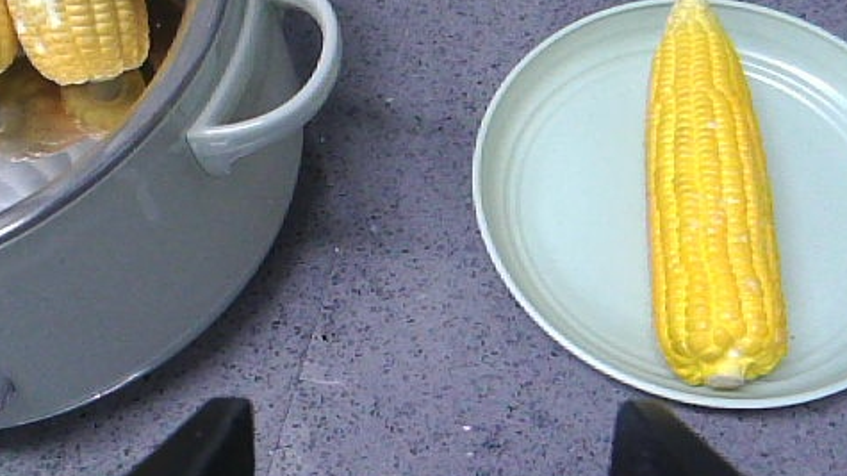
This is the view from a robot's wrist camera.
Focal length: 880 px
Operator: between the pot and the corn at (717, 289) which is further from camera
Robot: the corn
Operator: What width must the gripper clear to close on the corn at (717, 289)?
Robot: 4.5 cm
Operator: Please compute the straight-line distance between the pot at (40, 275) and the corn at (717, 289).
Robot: 22.7 cm
